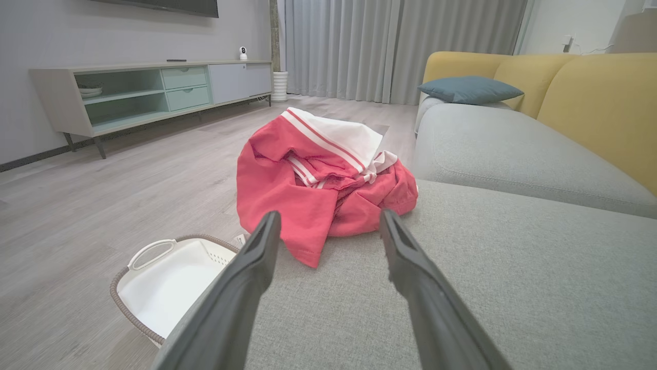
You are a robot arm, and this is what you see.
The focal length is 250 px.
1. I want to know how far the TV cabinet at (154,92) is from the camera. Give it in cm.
Roughly 172.3 cm.
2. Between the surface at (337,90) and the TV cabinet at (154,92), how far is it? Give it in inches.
Best guess: 105.7 in.
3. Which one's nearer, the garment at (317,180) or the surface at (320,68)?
The closer one is the garment at (317,180).
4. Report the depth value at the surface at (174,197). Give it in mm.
Approximately 1131 mm.
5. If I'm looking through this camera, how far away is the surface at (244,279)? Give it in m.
Maybe 0.072 m.
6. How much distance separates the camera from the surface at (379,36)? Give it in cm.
The camera is 335.7 cm from the surface at (379,36).
